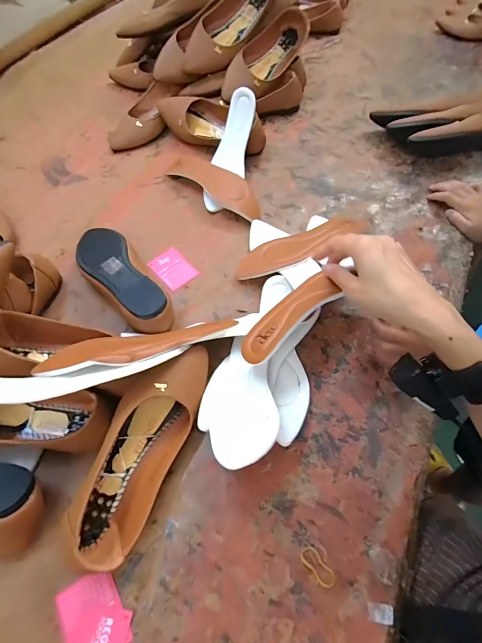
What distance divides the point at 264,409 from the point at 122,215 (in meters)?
0.450

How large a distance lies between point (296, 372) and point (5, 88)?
983 millimetres

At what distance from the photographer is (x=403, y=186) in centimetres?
61.7

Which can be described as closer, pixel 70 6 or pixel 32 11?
pixel 32 11

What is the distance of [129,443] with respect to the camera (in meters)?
0.418

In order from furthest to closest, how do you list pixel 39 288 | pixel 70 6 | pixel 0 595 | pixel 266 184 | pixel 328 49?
pixel 70 6, pixel 328 49, pixel 266 184, pixel 39 288, pixel 0 595

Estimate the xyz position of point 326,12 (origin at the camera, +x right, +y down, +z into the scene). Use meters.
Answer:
(0.234, -0.845, 0.884)

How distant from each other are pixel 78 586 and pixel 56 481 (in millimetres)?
104

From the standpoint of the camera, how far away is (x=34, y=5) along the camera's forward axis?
2.871 feet

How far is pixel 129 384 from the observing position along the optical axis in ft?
1.378

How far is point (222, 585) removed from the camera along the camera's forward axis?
377mm

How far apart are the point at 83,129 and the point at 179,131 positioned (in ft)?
0.777

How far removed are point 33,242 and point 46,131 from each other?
0.333 metres

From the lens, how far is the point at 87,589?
0.377 meters

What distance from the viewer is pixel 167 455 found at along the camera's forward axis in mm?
424

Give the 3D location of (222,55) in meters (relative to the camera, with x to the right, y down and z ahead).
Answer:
(-0.037, -0.528, 0.656)

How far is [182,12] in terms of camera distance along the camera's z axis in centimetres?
70.3

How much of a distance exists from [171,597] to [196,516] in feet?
0.238

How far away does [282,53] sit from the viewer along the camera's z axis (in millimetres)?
706

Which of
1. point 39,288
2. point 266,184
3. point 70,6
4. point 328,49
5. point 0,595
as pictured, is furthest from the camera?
point 70,6

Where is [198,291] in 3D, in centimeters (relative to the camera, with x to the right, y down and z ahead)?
(-6.5, -4.8, 54.2)

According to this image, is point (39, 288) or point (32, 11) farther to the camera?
point (32, 11)

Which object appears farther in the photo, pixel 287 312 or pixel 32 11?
pixel 32 11
